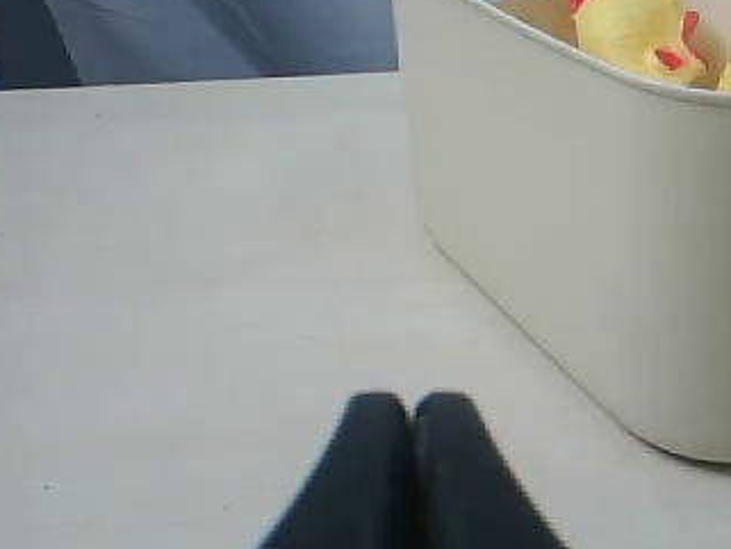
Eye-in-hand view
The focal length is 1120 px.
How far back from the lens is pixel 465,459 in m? 0.102 meters
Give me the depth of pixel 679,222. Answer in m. 0.328 meters
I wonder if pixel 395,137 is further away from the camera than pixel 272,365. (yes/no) yes
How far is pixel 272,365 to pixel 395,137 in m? 0.202 meters
